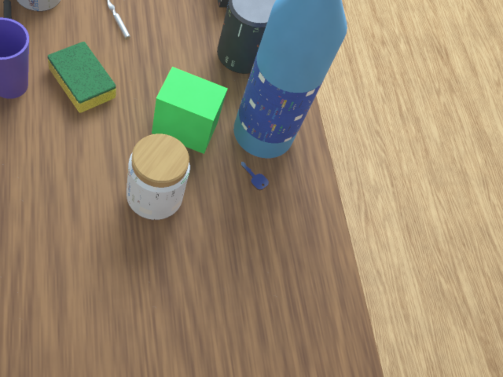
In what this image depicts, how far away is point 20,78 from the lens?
825mm

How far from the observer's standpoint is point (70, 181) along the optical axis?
0.82 m

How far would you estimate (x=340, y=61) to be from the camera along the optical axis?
6.596 ft

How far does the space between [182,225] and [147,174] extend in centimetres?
11.5

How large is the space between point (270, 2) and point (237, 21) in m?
0.06

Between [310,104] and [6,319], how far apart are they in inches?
17.40

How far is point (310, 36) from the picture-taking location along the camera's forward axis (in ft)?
2.25

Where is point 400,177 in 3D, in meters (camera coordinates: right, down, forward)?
(0.430, -0.031, 1.849)

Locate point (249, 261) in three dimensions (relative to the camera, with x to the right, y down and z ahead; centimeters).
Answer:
(-0.3, 9.4, 81.8)

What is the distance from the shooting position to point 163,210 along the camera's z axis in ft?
2.60

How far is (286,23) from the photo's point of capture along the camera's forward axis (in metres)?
0.69

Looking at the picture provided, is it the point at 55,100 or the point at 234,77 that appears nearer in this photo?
the point at 55,100

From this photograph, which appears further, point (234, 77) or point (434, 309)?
point (434, 309)

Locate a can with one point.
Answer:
(243,33)

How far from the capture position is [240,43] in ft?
2.94

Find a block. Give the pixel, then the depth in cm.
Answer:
(188, 109), 80.8 cm

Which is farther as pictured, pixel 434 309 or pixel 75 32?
pixel 434 309

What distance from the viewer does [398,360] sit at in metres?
1.59

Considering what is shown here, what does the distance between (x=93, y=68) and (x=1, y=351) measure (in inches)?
15.19
